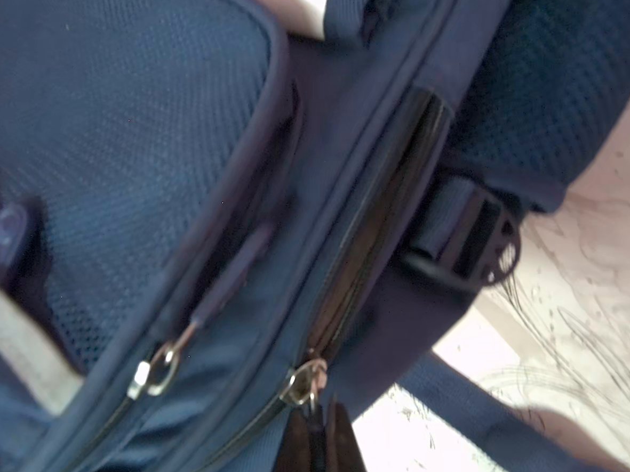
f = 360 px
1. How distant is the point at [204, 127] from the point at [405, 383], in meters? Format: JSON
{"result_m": 0.162}
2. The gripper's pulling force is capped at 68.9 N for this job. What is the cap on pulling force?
68.9 N
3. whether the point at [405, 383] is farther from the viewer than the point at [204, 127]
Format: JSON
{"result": true}
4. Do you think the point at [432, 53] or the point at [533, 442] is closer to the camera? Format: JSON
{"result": "point at [432, 53]"}
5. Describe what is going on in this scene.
A dark blue backpack with mesh panels lies on a pale surface with thin dark lines on it. Dark gripper fingers at the bottom edge are at a metal zipper pull. The zipper above that pull is partly open.
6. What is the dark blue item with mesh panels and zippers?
A backpack
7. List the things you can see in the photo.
A blue backpack with zippers, metal zipper pulls, a strap and a plastic buckle, plus dark gripper fingers and a pale surface with thin lines.
